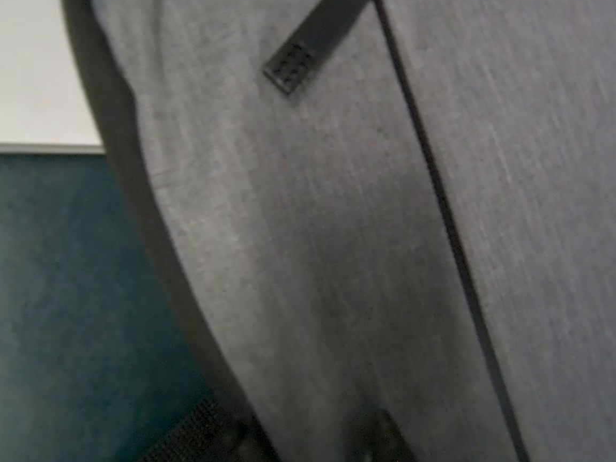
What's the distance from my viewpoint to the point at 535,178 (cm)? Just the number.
11.3

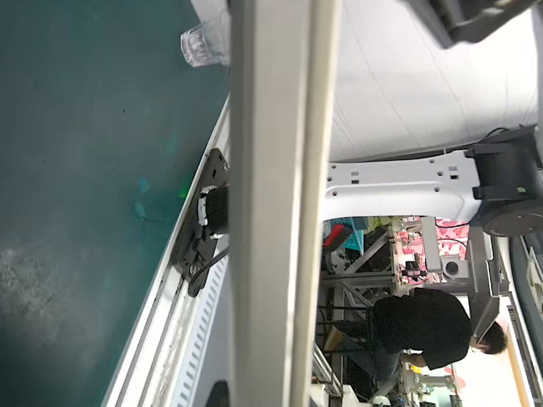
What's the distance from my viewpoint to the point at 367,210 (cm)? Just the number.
45.2

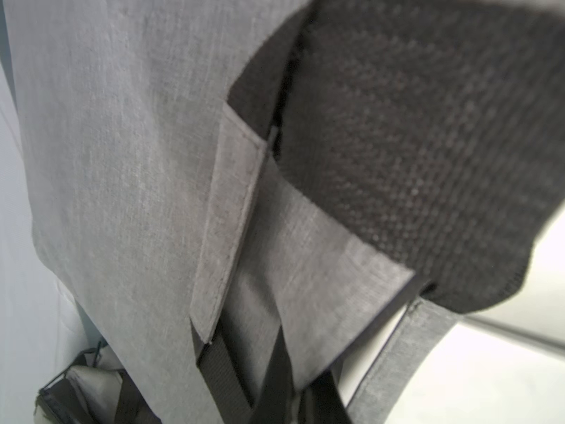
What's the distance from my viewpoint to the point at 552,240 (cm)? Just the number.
8.1

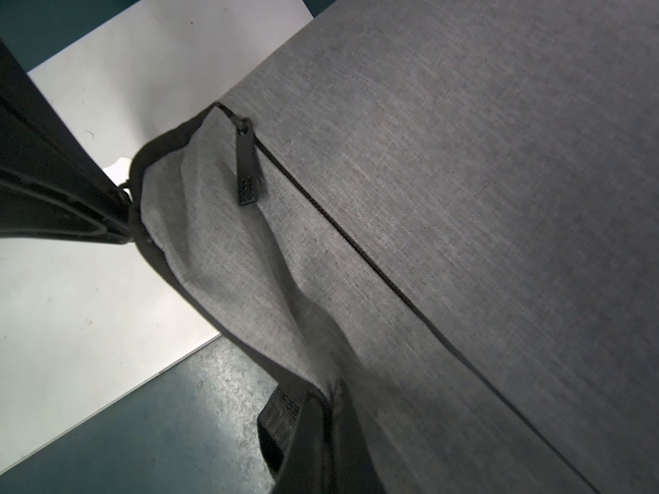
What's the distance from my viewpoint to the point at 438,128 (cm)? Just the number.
12.6

